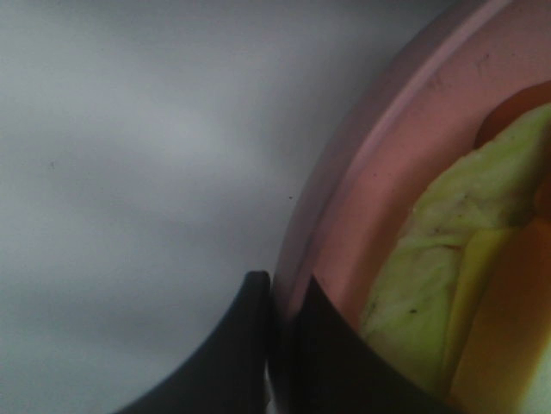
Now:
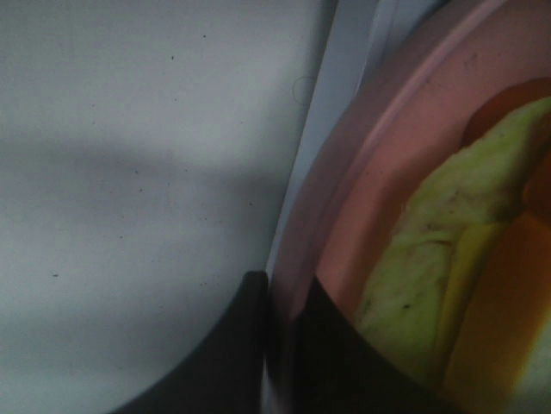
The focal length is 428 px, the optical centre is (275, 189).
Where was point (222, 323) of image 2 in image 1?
on the gripper
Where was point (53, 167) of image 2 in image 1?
[321, 122]
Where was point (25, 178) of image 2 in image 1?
[304, 124]
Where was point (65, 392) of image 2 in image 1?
hidden
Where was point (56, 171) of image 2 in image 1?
[322, 125]
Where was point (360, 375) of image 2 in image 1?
on the gripper
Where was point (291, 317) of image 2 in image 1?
on the gripper
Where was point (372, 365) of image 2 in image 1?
on the gripper
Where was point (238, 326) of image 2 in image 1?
on the gripper
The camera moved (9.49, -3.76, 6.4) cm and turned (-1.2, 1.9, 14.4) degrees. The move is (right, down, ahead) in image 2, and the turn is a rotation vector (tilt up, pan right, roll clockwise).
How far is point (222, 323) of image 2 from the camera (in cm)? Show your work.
Match in image 1: it moves with the camera, so can't triangulate
Depth by eye ≈ 8.7 cm
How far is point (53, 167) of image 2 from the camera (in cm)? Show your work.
Match in image 1: (321, 122)
Lens distortion: small
Corrected for the turn = (321, 122) rotated by (1.2, -1.9, -14.4) degrees = (288, 105)
Shift in x = 288 − 53 = 235 px
Pixels from centre = 288 − 275 = 13 px
Depth = (focal length × move right − pixels from centre × move ahead) / shift = (428 × 9.49 − 13 × 6.4) / 235 = (4061.72 − 83.2) / 235 = 3978.52 / 235 = 16.9 cm
